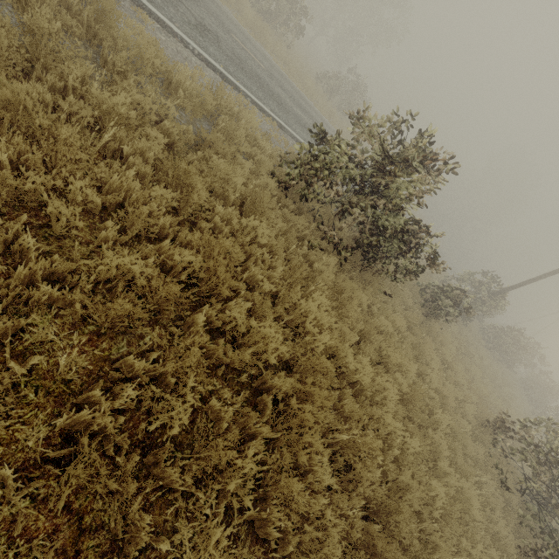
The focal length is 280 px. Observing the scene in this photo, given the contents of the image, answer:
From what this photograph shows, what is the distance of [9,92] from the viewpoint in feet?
8.78

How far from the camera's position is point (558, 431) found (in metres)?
8.52

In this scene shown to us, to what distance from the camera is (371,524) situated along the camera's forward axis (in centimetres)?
347

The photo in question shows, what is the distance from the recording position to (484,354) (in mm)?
18625

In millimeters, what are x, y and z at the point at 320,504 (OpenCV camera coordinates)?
(479, 2596, 3227)

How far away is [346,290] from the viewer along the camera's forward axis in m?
6.27

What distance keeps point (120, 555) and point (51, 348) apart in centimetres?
169

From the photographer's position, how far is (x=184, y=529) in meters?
2.40

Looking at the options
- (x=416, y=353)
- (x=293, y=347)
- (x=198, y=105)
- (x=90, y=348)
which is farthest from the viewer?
(x=416, y=353)

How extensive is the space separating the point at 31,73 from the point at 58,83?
0.39 metres

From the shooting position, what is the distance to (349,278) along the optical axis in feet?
26.6

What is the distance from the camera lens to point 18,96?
2865 millimetres

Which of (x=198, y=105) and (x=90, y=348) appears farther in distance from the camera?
(x=198, y=105)

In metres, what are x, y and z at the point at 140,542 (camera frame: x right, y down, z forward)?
(-1.02, 1.92, 2.04)

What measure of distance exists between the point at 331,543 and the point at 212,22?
1323cm

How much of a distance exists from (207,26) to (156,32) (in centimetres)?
318

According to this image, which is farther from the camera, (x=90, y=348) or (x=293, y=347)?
(x=293, y=347)

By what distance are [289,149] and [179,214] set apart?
21.1 feet

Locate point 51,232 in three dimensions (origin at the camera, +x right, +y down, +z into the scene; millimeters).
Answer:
(-2324, -475, 2844)

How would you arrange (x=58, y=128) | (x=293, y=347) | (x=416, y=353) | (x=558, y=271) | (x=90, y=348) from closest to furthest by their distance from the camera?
(x=90, y=348), (x=58, y=128), (x=293, y=347), (x=416, y=353), (x=558, y=271)

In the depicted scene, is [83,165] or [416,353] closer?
[83,165]
